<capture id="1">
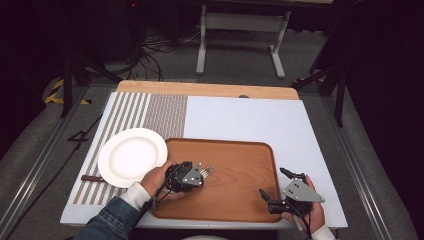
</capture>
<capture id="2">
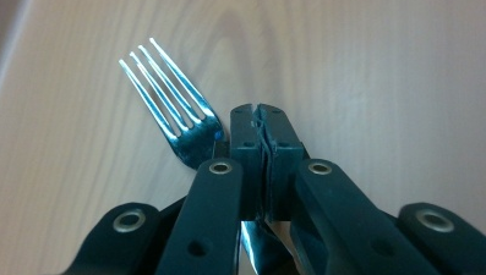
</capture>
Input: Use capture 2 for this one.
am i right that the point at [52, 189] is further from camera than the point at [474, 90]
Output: Yes.
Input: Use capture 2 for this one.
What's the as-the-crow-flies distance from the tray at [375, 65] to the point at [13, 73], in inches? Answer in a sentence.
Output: The distance of the tray at [375, 65] from the point at [13, 73] is about 7.4 inches.
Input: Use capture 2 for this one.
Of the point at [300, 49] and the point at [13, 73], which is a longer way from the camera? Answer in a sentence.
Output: Of the point at [300, 49] and the point at [13, 73], the more remote from the camera is the point at [13, 73].
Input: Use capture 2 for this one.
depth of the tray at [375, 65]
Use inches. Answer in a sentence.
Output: The distance from the camera to the tray at [375, 65] is 4.4 inches.
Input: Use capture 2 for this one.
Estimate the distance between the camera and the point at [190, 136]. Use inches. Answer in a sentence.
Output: The distance between the camera and the point at [190, 136] comes out to 4.6 inches.
